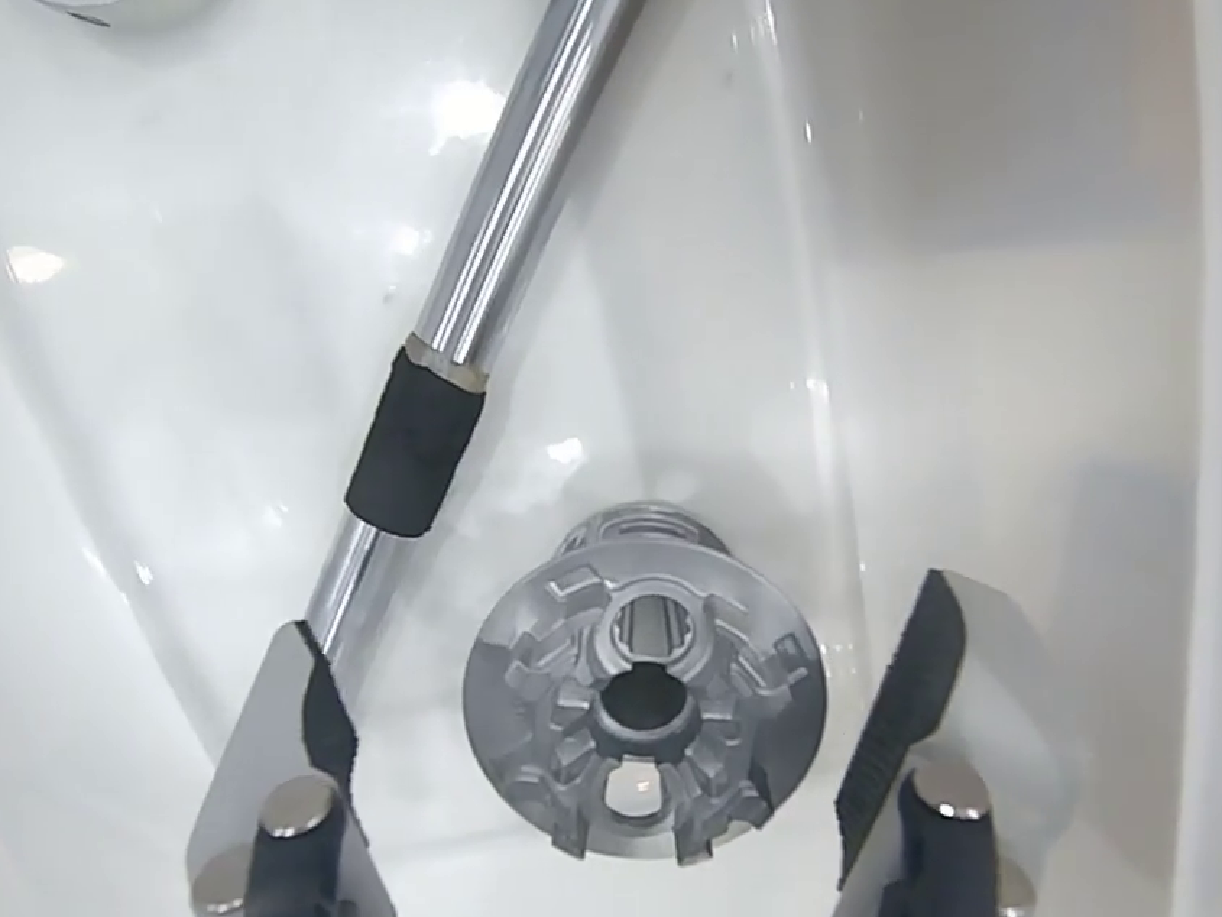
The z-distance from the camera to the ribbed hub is 109 mm.
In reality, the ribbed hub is 57 mm wide.
